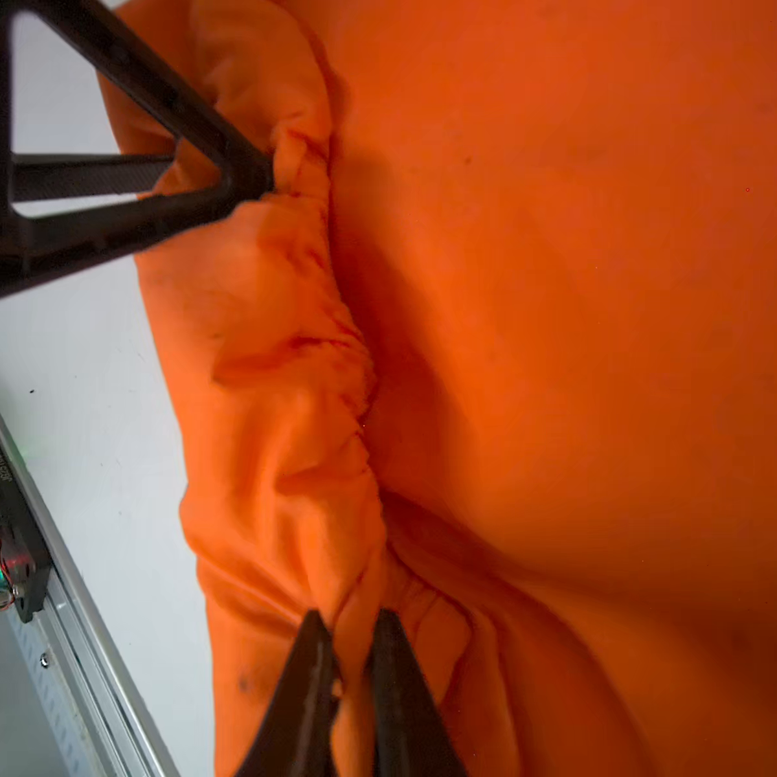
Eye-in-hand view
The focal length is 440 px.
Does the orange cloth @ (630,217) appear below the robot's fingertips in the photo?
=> No.
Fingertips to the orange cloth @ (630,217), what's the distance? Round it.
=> About 0.10 m from the orange cloth @ (630,217).
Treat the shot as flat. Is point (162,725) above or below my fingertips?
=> In the shot, point (162,725) is below the fingertips.
